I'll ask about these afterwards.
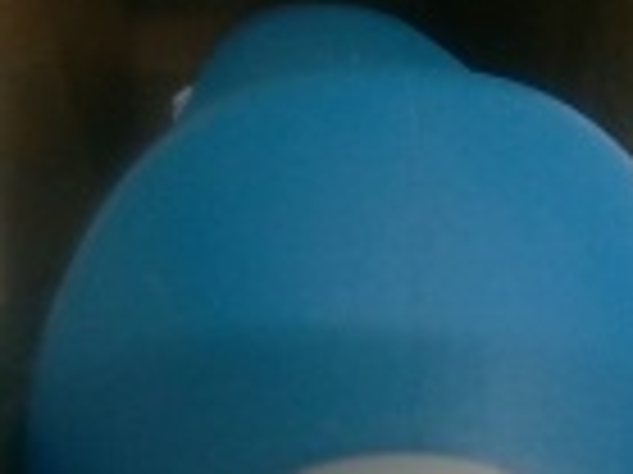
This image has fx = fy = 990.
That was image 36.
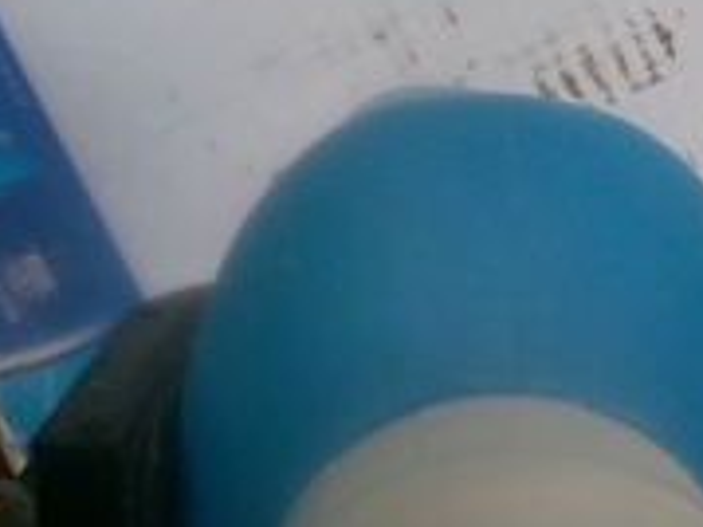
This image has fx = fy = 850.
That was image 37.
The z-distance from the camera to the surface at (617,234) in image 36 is 8.2cm.
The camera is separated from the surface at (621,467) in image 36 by 7.6cm.
